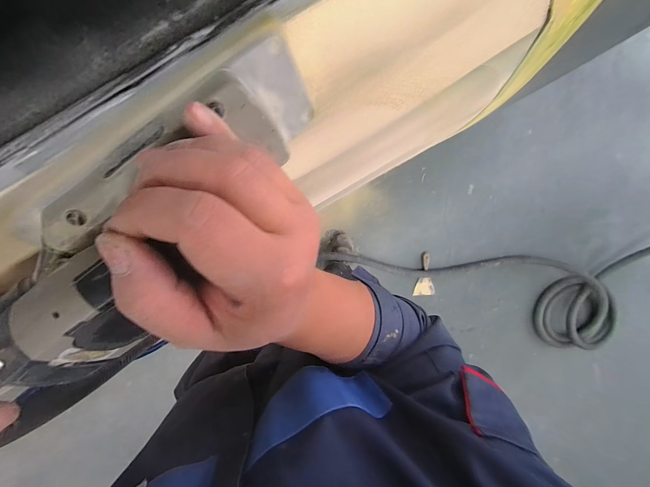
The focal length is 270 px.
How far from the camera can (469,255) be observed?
1.330 meters

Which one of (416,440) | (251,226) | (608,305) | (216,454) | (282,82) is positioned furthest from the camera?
(608,305)

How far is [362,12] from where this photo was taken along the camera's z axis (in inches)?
6.69

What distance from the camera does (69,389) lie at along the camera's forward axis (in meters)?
0.325

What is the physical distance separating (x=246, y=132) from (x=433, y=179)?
129.4cm

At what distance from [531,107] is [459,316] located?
102.6 centimetres

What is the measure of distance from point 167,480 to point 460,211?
1390mm

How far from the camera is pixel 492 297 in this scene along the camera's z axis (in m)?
1.363

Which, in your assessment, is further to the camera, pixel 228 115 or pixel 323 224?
pixel 323 224

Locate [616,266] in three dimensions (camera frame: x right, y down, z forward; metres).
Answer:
(1.511, 0.121, 1.420)

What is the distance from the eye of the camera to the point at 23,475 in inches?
60.82

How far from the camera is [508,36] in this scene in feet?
0.785

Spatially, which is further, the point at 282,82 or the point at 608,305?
the point at 608,305

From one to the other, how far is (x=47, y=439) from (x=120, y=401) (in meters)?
0.805

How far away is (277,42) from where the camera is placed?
0.147 metres

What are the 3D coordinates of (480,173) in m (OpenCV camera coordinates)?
(0.728, -0.329, 1.283)

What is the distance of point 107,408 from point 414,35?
74.92 inches

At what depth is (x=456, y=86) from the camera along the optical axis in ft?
0.891

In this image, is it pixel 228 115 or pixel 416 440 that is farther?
pixel 416 440

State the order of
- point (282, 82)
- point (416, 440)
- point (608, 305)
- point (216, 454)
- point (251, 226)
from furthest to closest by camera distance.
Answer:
point (608, 305), point (216, 454), point (416, 440), point (282, 82), point (251, 226)

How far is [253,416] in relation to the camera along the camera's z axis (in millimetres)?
249

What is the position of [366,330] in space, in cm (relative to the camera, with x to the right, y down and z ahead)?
(3.6, 7.6, 23.9)
